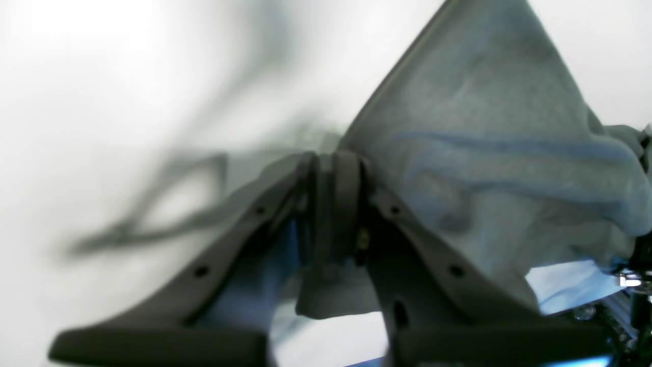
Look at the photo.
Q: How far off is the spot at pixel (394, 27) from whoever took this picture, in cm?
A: about 10.8cm
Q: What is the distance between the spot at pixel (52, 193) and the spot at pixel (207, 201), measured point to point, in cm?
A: about 5.2cm
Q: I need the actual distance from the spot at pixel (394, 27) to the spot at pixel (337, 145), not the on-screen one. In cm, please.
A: about 5.1cm
